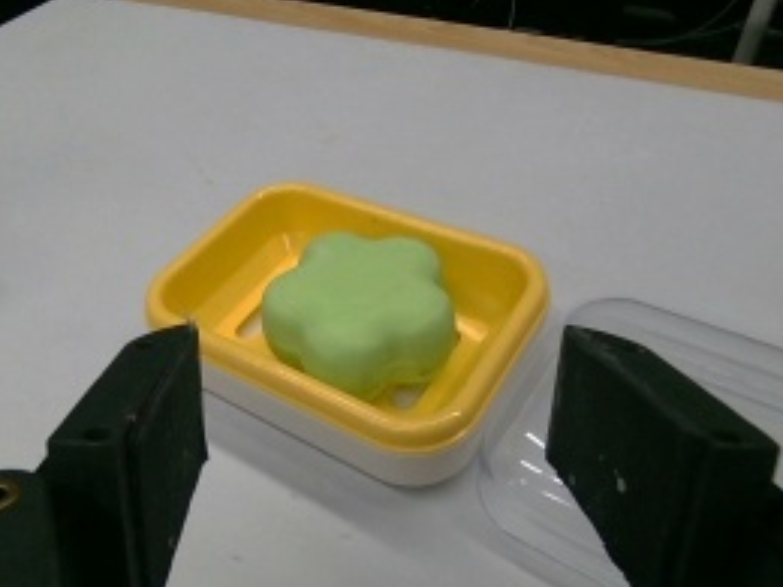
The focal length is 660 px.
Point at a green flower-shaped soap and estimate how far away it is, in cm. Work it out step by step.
Pixel: (362, 308)
Edge pixels: (292, 271), (451, 351)
Size in pixels = √((451 − 292)² + (351 − 271)²) = 178 px
Actual size ≈ 5.9 cm
Depth = focal length × actual size / size in pixels = 660 × 5.9 / 178 = 21.9 cm
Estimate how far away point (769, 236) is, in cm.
27.2
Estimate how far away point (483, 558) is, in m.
0.196
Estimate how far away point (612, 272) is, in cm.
26.9
